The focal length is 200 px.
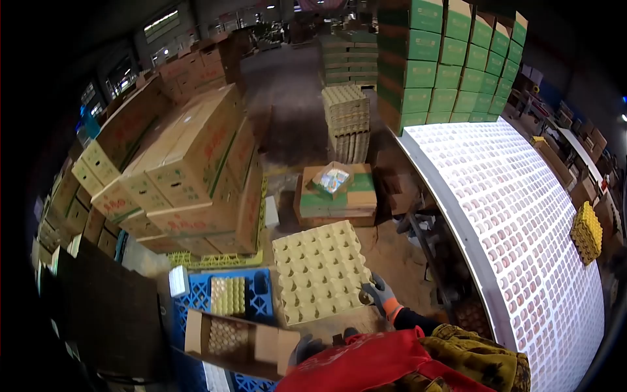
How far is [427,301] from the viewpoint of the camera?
51.76 inches

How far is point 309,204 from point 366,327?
0.971 meters

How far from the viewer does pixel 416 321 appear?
1302 millimetres

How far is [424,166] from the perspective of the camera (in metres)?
0.997

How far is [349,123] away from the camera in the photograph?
149.0cm

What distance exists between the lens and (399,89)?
919mm

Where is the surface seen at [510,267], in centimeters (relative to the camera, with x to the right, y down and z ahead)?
(75.7, 28.2, 57.6)

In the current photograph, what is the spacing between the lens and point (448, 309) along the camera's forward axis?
987 mm

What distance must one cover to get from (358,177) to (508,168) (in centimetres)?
109.7

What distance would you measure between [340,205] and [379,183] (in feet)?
1.636

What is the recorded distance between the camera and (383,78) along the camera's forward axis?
39.66 inches

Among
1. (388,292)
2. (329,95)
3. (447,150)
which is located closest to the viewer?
(388,292)

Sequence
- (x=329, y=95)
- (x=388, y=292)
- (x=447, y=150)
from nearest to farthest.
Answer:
(x=388, y=292) → (x=447, y=150) → (x=329, y=95)

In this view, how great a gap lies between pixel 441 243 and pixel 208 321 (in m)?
1.939

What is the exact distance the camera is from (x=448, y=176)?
0.887m

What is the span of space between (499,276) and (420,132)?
0.907m

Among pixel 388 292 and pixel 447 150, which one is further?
pixel 447 150

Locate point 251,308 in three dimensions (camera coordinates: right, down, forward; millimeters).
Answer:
(-600, 781, 1222)

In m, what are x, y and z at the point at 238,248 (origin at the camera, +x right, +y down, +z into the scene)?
(-0.742, 0.368, 1.406)

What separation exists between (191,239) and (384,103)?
1.691 metres

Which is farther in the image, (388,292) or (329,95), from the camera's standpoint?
(329,95)

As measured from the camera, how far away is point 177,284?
1.244 metres
